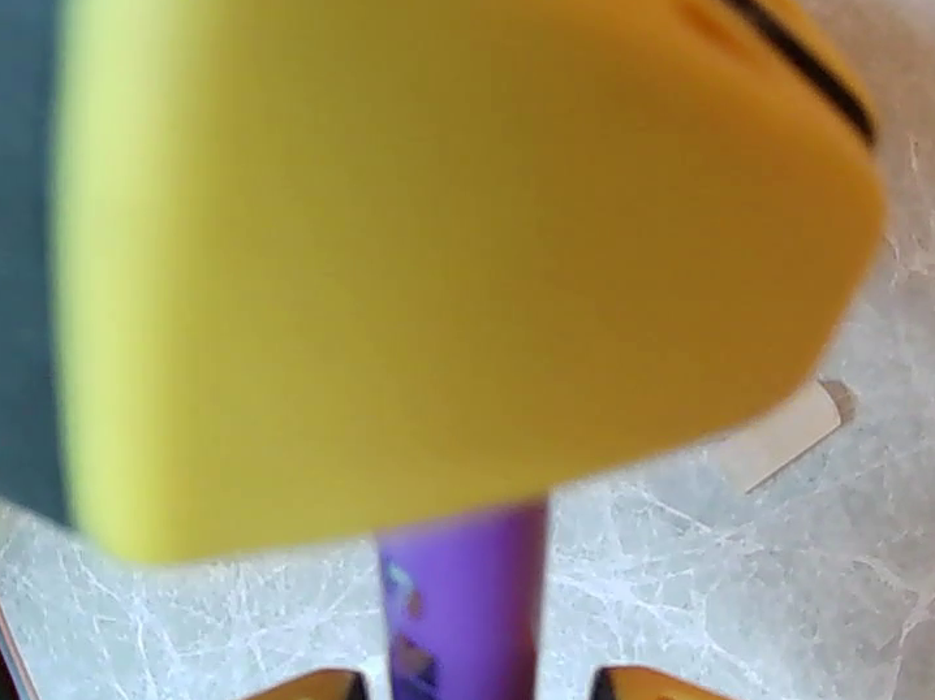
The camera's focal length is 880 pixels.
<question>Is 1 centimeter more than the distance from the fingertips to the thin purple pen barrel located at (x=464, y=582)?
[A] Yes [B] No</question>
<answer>[B]</answer>
